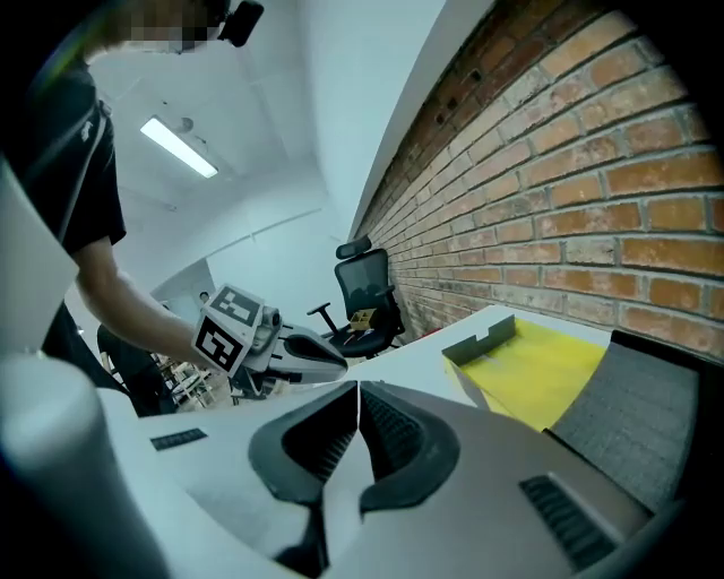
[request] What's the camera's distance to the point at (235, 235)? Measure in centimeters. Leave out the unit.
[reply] 237
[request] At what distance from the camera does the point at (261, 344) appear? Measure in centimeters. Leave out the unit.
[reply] 18
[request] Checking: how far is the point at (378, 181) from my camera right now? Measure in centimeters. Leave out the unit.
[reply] 88
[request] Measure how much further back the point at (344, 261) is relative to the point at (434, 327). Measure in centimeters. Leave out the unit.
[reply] 56
